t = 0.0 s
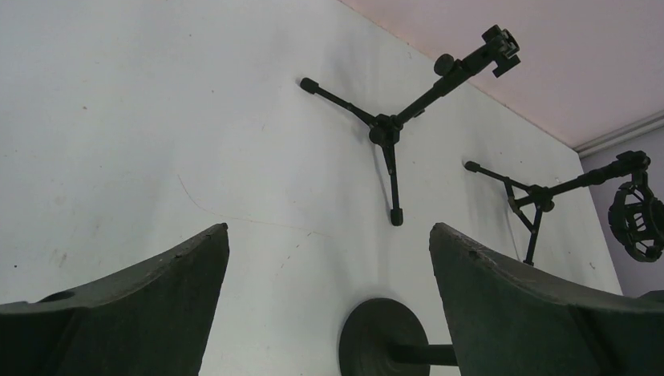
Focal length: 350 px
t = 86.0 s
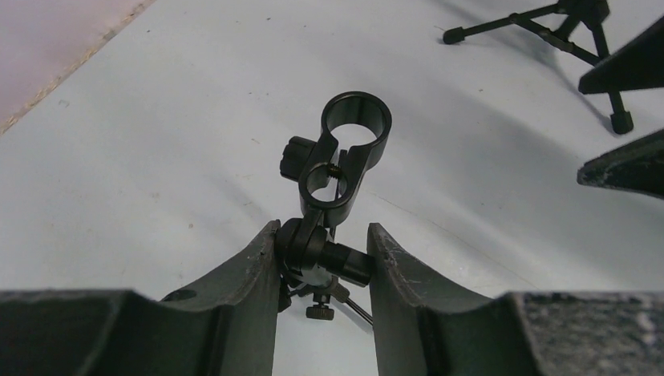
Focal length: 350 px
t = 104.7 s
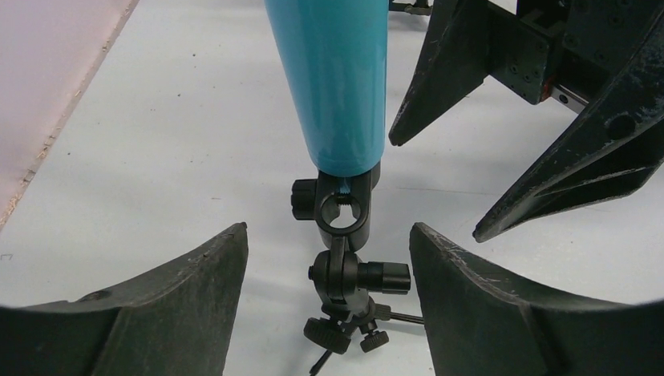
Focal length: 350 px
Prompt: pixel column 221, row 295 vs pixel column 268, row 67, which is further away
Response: For pixel column 221, row 295 versus pixel column 268, row 67, the deeper object is pixel column 268, row 67.

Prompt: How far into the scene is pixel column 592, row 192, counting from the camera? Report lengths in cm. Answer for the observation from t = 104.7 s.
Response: Pixel column 592, row 192 has a depth from the camera of 16.7 cm.

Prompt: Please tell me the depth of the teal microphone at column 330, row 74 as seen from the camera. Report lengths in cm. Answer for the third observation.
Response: The estimated depth of the teal microphone at column 330, row 74 from the camera is 9.8 cm.

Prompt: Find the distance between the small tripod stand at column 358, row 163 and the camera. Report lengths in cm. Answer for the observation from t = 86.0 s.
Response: Looking through the camera, the small tripod stand at column 358, row 163 is about 13.3 cm away.

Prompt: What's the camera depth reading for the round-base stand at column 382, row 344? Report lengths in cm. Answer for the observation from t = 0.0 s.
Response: The z-distance from the camera to the round-base stand at column 382, row 344 is 34.3 cm.

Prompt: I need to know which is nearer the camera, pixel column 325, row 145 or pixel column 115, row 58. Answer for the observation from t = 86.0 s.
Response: Between pixel column 325, row 145 and pixel column 115, row 58, the one more in the foreground is pixel column 325, row 145.

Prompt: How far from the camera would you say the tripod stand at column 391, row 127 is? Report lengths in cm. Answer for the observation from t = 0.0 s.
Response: The tripod stand at column 391, row 127 is at a depth of 43.3 cm.

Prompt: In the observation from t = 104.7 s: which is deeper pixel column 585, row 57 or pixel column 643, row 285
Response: For pixel column 585, row 57 versus pixel column 643, row 285, the deeper object is pixel column 643, row 285.

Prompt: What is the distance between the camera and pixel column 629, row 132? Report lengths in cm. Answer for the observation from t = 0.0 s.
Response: Pixel column 629, row 132 is at a depth of 81.9 cm.

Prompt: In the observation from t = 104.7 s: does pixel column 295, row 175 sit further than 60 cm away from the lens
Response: no

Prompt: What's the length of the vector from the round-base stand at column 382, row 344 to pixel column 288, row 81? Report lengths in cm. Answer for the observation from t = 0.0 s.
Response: A string stretched from the round-base stand at column 382, row 344 to pixel column 288, row 81 would measure 31.7 cm.

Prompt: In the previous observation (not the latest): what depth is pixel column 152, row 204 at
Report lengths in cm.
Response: Pixel column 152, row 204 appears at a camera distance of 34.2 cm.

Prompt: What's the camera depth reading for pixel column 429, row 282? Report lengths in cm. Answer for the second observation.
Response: The distance between the camera and pixel column 429, row 282 comes out to 8.3 cm.

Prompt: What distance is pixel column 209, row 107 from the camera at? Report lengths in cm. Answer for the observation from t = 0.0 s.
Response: The z-distance from the camera to pixel column 209, row 107 is 35.3 cm.

